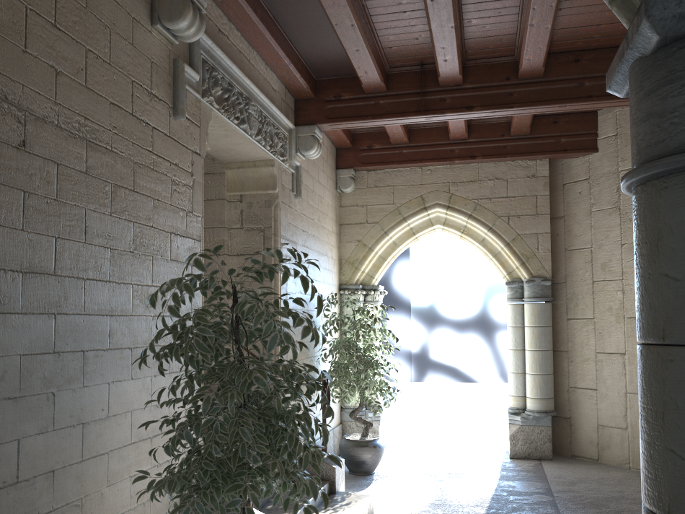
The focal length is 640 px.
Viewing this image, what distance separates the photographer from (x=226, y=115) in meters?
3.82

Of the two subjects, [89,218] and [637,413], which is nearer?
[89,218]

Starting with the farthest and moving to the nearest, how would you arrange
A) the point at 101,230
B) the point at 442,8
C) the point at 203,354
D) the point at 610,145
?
the point at 610,145 → the point at 442,8 → the point at 101,230 → the point at 203,354

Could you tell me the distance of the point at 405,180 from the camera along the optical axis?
668cm

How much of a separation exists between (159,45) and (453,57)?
218cm

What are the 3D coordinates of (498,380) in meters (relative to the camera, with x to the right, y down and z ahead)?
(1.99, 1.57, 8.06)

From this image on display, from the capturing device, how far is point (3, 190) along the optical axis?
2.04m

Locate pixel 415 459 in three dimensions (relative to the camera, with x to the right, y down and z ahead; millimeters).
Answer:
(716, 1977, 6146)

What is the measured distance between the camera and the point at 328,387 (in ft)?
15.7

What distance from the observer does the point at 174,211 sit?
3.17 metres

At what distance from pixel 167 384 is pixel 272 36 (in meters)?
2.39

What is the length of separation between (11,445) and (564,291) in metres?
5.47

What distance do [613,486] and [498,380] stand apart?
9.85ft

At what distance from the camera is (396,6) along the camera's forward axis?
13.6ft

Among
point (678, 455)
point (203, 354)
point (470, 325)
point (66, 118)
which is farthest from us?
point (470, 325)

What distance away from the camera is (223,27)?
3.87m

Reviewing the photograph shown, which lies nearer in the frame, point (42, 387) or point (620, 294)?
point (42, 387)

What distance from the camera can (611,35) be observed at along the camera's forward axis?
4597 millimetres

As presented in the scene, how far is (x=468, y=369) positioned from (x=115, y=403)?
6.19 metres

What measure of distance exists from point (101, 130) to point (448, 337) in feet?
20.7

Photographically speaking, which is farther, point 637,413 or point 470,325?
point 470,325

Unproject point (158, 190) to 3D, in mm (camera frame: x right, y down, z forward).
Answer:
(-863, -309, 3020)

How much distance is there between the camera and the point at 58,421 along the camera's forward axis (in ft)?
7.32
